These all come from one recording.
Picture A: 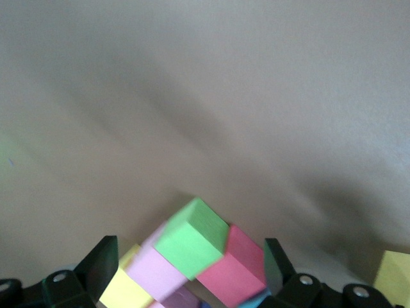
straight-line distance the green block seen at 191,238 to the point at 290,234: 13.1 centimetres.
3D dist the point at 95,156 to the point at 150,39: 17.3 centimetres.
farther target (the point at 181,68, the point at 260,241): The point at 260,241.
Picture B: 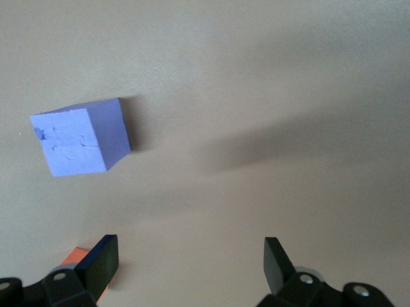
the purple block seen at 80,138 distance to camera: 22.6 centimetres.
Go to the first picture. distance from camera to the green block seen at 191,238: 28.1 centimetres.
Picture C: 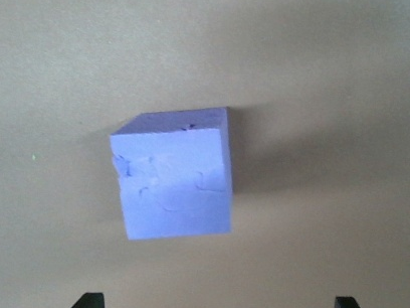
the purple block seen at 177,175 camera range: 21.3 centimetres.
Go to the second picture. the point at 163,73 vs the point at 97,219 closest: The point at 163,73.
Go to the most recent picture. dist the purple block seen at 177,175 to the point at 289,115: 9.1 centimetres.
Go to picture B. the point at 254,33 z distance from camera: 23.1 centimetres.
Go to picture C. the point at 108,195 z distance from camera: 28.4 centimetres.
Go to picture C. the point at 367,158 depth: 25.8 centimetres.
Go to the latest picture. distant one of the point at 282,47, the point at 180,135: The point at 282,47.
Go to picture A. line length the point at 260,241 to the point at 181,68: 24.2 centimetres.
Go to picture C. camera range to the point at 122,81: 26.1 centimetres.
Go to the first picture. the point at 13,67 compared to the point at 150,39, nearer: The point at 150,39.
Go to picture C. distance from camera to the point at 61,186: 28.5 centimetres.
